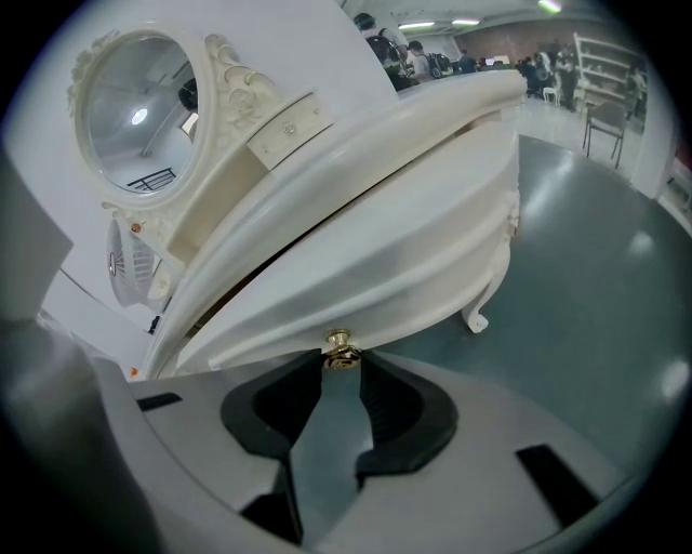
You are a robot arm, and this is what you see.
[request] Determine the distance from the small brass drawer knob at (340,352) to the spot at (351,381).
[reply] 72.0cm
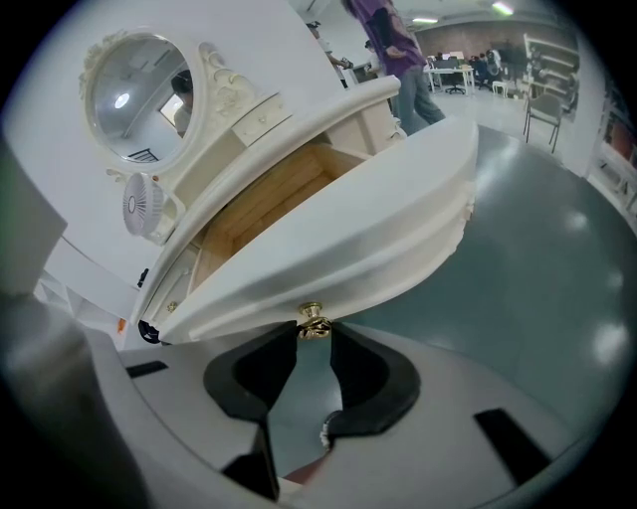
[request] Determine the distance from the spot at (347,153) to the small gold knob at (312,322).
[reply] 18.3cm
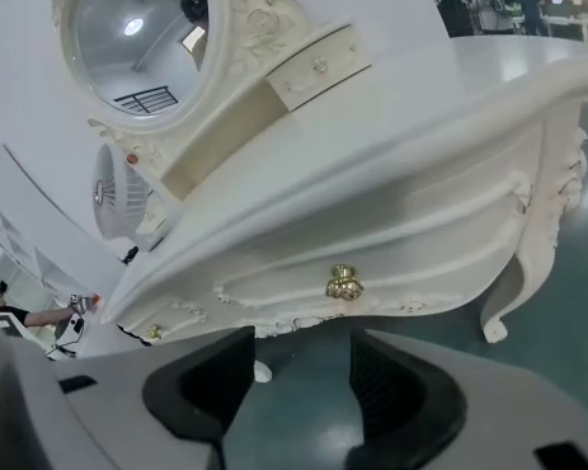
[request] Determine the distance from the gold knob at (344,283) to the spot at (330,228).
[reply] 5.3cm
